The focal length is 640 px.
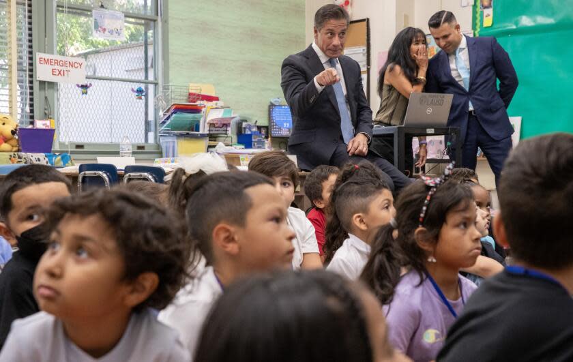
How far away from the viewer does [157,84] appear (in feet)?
21.1

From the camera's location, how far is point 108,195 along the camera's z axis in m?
1.10

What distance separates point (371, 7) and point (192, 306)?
5.70 meters

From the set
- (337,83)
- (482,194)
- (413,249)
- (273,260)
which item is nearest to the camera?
(273,260)

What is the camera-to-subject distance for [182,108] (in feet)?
19.5

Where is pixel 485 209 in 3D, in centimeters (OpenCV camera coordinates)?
(80, 12, 258)

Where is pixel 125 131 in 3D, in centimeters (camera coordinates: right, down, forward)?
(-159, -48, 629)

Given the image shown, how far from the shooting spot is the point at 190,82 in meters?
6.61

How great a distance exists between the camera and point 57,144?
5840 millimetres

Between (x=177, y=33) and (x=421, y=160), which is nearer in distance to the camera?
(x=421, y=160)

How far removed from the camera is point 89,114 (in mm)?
6066

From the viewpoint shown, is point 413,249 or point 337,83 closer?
point 413,249

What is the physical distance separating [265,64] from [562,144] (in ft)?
20.8

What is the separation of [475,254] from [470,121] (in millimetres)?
2733

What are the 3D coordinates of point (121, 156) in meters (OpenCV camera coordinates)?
(-1.44, -0.21, 5.58)

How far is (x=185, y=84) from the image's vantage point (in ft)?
21.5

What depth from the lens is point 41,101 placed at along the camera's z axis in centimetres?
577

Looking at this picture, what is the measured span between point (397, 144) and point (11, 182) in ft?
8.22

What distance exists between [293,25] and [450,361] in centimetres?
672

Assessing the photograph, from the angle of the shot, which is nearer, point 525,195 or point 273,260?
point 525,195

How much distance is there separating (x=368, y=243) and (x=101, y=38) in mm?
4582

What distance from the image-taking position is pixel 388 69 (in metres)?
4.19

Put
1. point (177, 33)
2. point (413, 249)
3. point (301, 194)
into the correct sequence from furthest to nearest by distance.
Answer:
point (177, 33) > point (301, 194) > point (413, 249)
